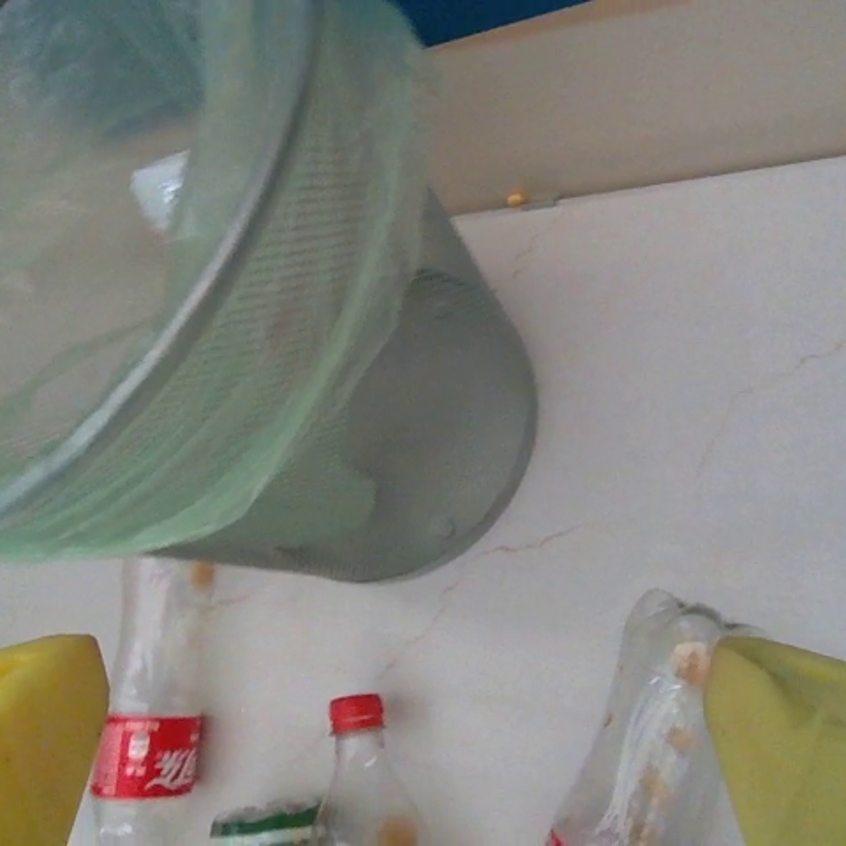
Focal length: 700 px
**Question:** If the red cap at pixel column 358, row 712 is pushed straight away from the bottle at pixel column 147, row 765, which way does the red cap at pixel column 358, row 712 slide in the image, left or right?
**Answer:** right

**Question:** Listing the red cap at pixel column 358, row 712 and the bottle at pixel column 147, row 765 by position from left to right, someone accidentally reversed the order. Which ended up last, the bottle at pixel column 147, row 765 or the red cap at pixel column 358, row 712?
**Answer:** the bottle

